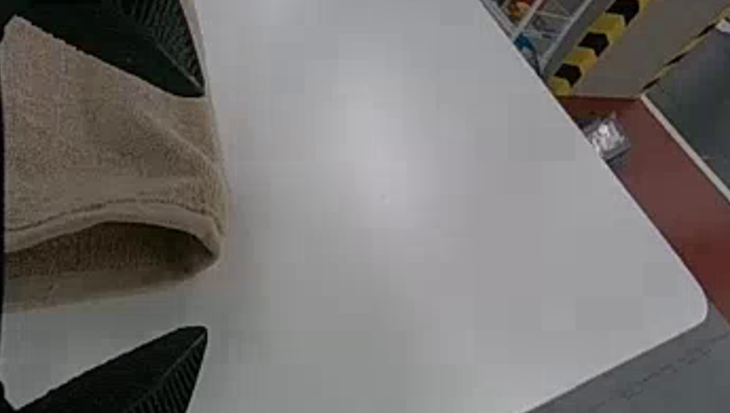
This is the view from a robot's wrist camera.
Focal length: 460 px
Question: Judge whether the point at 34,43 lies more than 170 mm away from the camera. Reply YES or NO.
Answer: YES

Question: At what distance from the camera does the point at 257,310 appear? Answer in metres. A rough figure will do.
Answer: About 0.26 m.

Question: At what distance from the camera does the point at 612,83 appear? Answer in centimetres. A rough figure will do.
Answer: The point at 612,83 sits about 249 cm away.

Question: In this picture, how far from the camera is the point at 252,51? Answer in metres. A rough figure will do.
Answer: Approximately 0.39 m.

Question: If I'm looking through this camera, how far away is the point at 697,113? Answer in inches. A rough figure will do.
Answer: It's roughly 120 in from the lens.

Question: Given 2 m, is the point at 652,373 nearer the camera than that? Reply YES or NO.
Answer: YES

